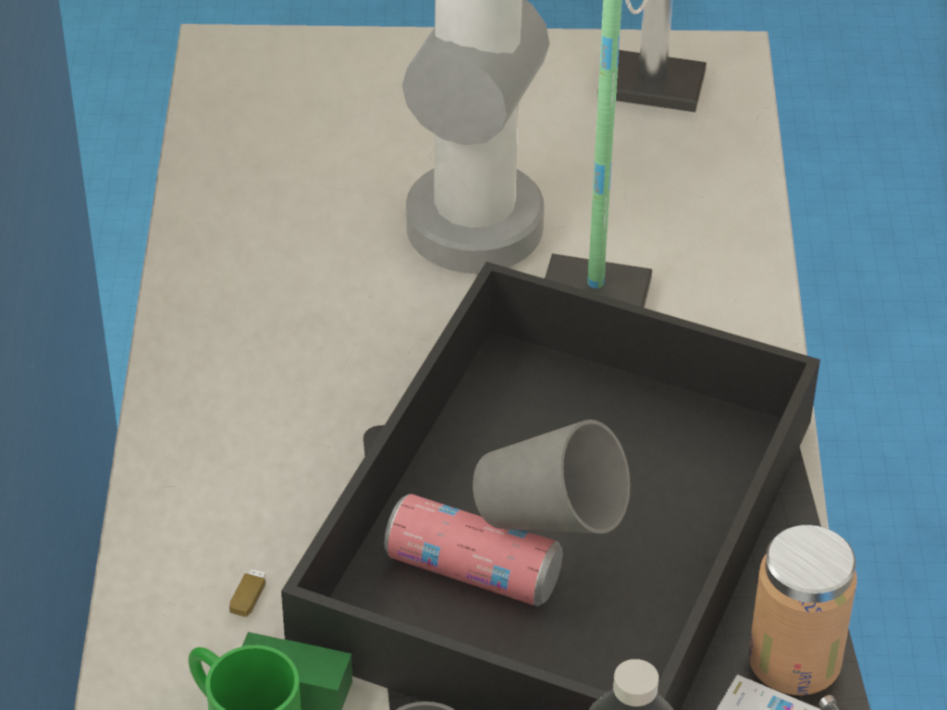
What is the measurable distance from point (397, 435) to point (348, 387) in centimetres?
13.7

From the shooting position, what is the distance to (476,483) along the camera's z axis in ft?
6.242

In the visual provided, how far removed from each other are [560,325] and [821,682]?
0.416 m

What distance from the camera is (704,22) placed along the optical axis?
3.725 m

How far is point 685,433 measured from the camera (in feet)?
6.801

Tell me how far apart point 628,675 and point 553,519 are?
0.699ft

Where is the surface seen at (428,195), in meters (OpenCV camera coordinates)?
(-0.041, -0.145, 2.238)

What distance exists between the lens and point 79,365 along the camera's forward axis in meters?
2.623

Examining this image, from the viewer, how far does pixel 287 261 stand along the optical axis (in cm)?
222.6

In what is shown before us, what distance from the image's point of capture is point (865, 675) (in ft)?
9.337

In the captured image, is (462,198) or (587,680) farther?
(462,198)

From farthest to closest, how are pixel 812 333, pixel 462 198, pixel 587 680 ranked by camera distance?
pixel 812 333 > pixel 462 198 > pixel 587 680

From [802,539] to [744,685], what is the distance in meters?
0.123

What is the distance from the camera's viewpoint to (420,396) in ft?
6.618

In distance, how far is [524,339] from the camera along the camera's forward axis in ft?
7.051

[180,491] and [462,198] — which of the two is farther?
[462,198]

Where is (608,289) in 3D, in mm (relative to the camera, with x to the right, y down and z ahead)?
(120, -58, 2181)

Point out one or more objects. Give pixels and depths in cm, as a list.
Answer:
- cup (537, 483): 185.3 cm
- plug (247, 593): 193.9 cm
